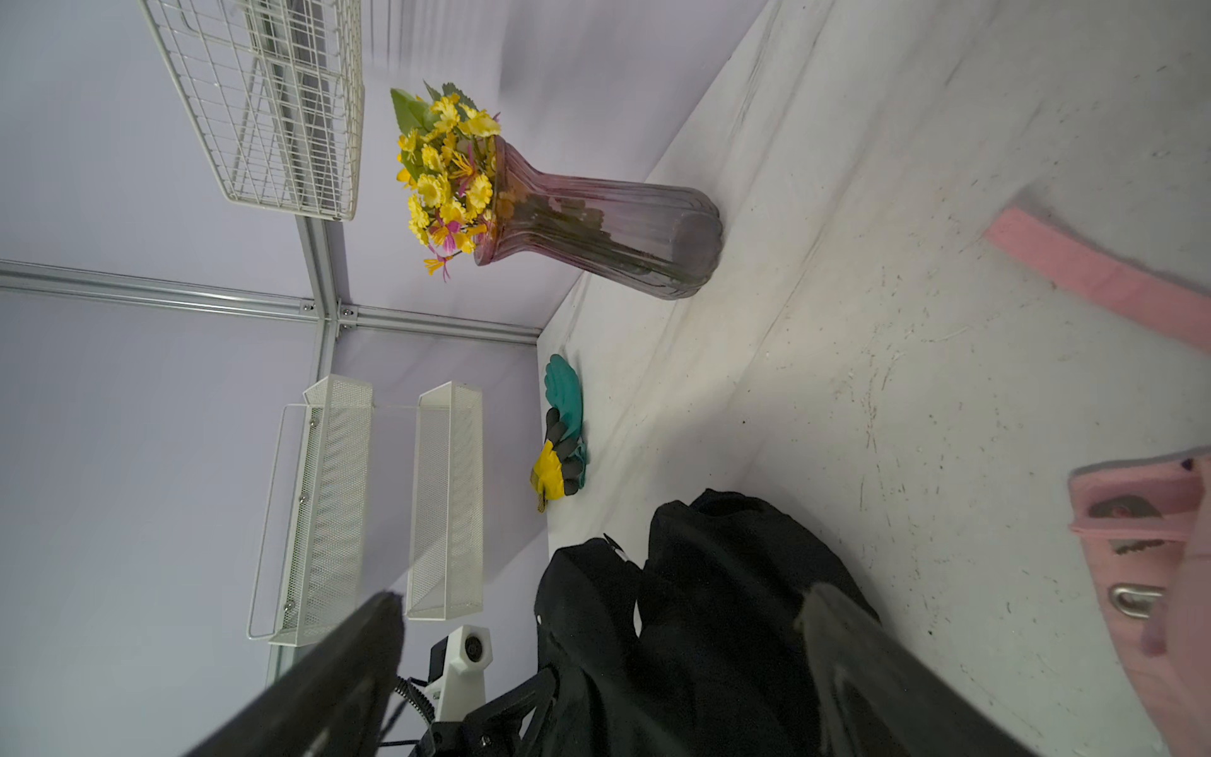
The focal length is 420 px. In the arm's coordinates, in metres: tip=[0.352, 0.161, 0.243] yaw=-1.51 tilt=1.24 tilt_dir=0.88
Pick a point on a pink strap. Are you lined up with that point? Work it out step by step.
Pink strap: pixel (1066, 256)
Spot straight below the gripper: (1066, 552)
Error right in the image ≈ 0.024 m
Error up in the image ≈ 0.122 m
Image right, in the arm's axes = (cos(yaw), sin(yaw)) = (cos(-1.51), sin(-1.51)) = (0.061, -0.998)
Image up, in the arm's axes = (-sin(yaw), cos(yaw)) = (0.998, 0.061)
Move = error right × image right + error up × image up = 0.024 × (0.061, -0.998) + 0.122 × (0.998, 0.061) = (0.123, -0.017) m
Target = tip + move = (0.352, 0.161) + (0.123, -0.017) = (0.475, 0.144) m
Length of the move = √(0.123² + (-0.017)²) = 0.124 m
Lined up (within 0.02 m)? 0.124 ≥ 0.02, so no
